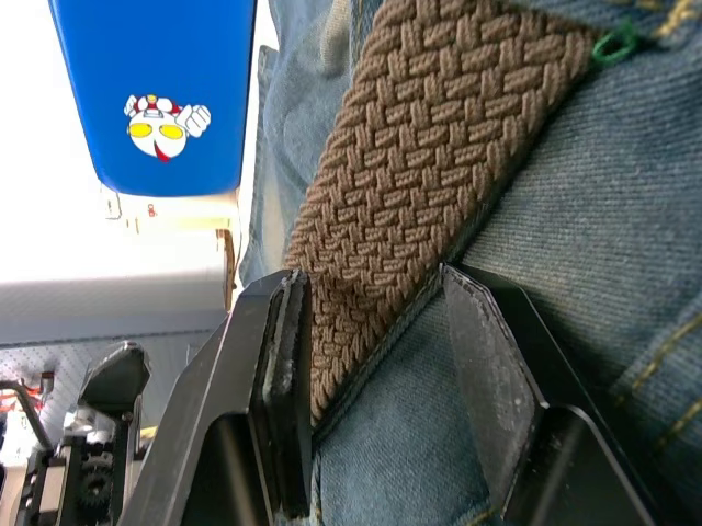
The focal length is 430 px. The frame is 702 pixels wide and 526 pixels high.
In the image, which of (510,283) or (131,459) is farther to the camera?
(131,459)

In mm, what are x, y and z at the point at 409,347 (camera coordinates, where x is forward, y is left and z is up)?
(109, -15, -22)

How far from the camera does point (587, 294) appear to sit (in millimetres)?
74

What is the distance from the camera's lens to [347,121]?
0.091m

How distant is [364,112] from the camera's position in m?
0.087

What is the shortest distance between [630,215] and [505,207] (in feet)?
0.080

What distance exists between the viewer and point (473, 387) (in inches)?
3.05

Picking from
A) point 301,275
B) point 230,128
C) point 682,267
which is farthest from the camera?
point 230,128

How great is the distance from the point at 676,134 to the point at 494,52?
31 mm

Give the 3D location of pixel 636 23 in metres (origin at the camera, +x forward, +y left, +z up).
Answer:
(0.061, -0.041, 0.034)

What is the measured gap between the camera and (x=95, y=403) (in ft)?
0.760

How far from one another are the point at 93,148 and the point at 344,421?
0.608 metres

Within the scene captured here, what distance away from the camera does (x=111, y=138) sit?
0.581 m

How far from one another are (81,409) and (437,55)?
0.252m

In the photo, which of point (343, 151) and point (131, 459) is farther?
point (131, 459)

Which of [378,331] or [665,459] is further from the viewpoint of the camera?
[378,331]

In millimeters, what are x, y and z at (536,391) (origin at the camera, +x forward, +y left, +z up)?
(57, -25, -18)

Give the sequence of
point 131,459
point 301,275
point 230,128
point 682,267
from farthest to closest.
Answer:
point 230,128
point 131,459
point 301,275
point 682,267

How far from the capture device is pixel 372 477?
0.123 metres

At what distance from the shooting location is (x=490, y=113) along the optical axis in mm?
81

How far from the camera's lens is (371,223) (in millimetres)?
98

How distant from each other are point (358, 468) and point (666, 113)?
0.380 ft

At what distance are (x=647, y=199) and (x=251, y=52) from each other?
0.550 meters
